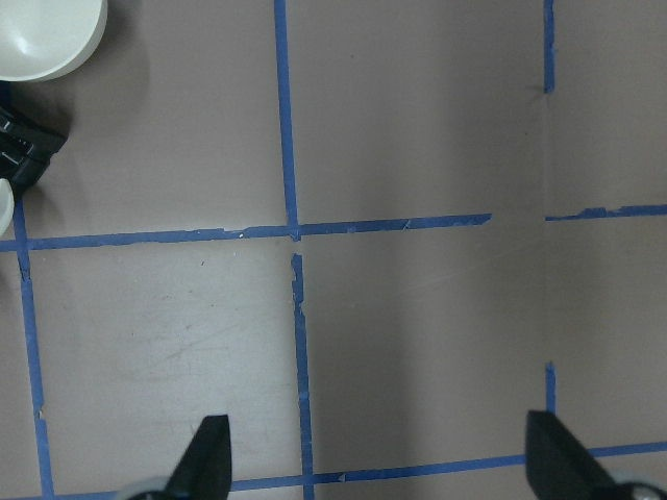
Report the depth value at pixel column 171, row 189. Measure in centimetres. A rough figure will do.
43 cm

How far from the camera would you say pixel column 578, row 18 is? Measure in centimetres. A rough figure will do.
44 cm

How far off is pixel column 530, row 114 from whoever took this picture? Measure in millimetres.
446 mm

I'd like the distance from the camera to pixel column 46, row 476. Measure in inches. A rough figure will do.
18 in

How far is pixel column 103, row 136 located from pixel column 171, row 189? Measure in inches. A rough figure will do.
3 in

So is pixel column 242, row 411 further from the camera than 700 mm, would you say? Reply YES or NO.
NO

